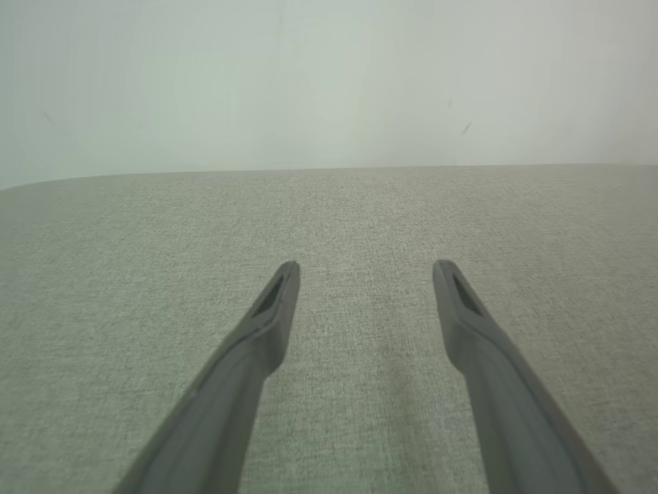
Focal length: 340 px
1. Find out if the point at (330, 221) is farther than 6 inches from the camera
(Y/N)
Y
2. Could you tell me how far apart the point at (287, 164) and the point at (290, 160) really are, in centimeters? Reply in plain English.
The 3D distance between the point at (287, 164) and the point at (290, 160) comes to 0.8 centimeters.
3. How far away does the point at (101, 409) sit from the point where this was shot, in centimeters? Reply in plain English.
Looking through the camera, the point at (101, 409) is about 14.3 centimeters away.
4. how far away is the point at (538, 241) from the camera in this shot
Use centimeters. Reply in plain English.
The point at (538, 241) sits 22.2 centimeters from the camera.
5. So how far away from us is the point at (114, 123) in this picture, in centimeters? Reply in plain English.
Measured from the camera, the point at (114, 123) is 48.5 centimeters away.
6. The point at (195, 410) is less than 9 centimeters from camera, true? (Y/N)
Y
